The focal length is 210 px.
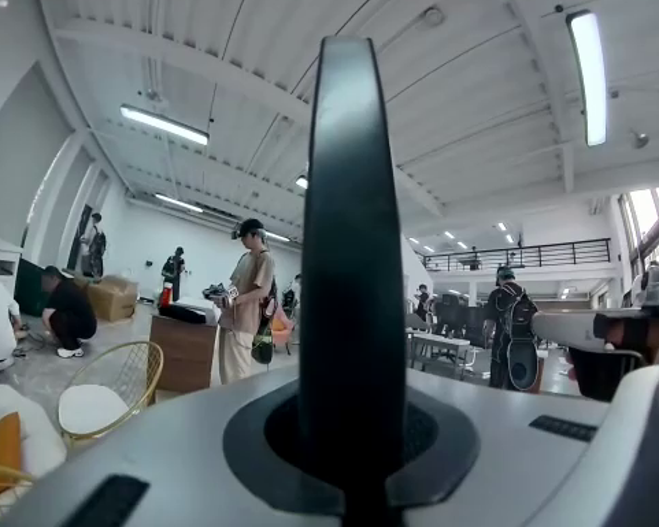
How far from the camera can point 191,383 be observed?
1235 mm

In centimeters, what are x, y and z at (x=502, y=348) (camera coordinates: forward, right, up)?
(155.3, 164.9, -84.2)

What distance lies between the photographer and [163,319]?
1194mm

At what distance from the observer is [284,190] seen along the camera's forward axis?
11.730ft

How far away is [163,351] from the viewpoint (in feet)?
3.831

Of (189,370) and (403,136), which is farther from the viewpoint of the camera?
(403,136)

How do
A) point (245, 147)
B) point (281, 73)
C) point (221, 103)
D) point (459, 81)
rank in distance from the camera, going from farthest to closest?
point (245, 147)
point (221, 103)
point (281, 73)
point (459, 81)

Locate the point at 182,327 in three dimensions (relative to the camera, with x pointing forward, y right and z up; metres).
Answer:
(1.259, -1.023, -0.454)

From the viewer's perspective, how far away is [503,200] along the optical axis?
2.217 meters

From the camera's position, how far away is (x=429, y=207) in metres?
2.766

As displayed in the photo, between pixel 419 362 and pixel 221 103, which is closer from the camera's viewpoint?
pixel 221 103

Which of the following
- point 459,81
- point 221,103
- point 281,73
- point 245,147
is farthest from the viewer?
point 245,147

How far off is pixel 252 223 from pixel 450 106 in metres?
2.004

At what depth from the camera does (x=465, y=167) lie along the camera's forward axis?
205.4 centimetres

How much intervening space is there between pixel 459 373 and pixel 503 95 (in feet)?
10.431

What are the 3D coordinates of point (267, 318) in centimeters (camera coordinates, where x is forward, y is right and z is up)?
(165.4, -50.8, -45.3)

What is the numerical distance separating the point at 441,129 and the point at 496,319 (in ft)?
6.484

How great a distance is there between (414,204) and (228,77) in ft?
9.945

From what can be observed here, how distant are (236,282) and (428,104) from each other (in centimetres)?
224.7

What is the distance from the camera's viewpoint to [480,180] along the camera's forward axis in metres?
2.170

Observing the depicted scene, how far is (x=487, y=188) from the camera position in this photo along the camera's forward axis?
2.281m

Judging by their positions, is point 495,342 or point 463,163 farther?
point 463,163

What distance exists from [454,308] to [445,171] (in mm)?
1985
